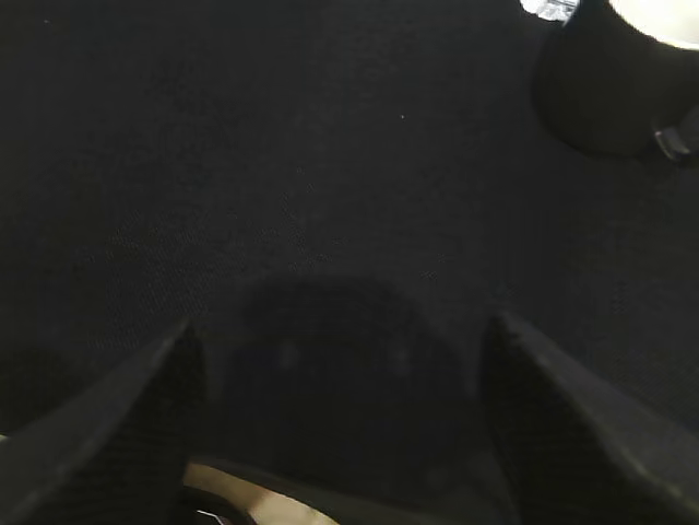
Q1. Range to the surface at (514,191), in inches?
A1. 11.9 in.

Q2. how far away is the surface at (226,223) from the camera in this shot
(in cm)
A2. 29.0 cm.

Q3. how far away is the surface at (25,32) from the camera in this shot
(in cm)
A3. 34.1 cm.

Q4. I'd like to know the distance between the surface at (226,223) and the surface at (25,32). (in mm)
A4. 192 mm.

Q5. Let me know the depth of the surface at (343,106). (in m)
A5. 0.323 m.

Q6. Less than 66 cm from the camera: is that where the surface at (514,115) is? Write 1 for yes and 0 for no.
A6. 1

